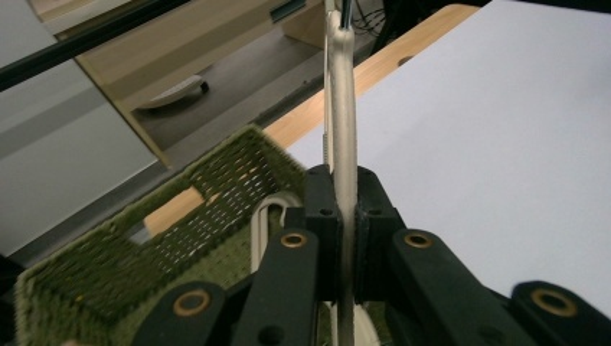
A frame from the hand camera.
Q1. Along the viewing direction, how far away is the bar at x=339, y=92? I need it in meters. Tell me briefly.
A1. It's roughly 0.08 m from the lens.

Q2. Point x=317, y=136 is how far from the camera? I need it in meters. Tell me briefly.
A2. 0.49 m from the camera.

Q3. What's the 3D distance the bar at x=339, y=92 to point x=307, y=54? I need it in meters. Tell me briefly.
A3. About 1.97 m.

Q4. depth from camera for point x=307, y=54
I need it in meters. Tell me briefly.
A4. Maybe 1.92 m.

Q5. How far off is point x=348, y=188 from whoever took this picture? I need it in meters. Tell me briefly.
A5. Looks like 0.09 m.

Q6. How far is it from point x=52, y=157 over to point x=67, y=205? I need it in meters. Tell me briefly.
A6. Close to 0.23 m.

